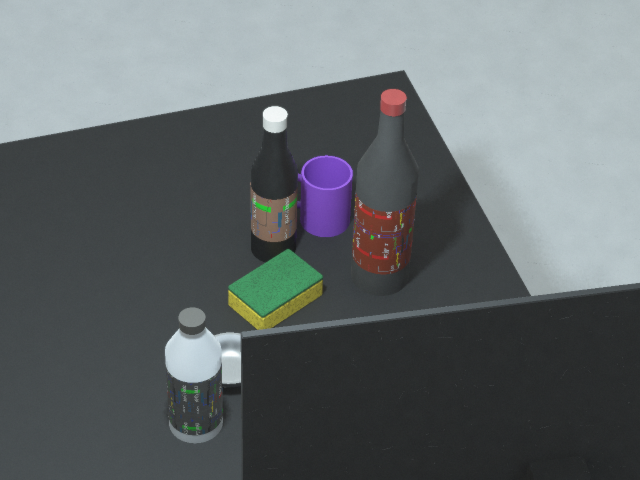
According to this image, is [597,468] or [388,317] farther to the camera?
[597,468]

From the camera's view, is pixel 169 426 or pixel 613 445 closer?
pixel 613 445

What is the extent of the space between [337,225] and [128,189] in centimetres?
29.7

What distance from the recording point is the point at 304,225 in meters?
2.202

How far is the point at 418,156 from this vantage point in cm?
231.7

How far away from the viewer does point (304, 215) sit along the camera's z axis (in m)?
2.189

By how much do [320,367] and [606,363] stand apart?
272mm

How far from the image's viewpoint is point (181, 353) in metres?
1.848

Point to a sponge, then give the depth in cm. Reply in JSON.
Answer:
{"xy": [275, 290], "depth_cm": 207.5}

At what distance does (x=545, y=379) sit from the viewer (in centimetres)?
150.0

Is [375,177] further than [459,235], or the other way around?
[459,235]

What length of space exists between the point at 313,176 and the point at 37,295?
39.8cm

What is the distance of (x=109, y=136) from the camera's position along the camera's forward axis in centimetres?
232.9

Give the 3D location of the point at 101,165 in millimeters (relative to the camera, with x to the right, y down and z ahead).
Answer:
(-304, -104, 2285)

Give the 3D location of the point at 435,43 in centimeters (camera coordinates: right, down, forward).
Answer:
(25.6, -43.5, 363.7)

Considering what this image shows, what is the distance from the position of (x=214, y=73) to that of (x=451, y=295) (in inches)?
60.23

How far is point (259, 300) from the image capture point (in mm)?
2062

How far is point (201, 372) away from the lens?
185.5cm

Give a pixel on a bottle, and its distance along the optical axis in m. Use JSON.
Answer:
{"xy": [273, 190], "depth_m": 2.066}
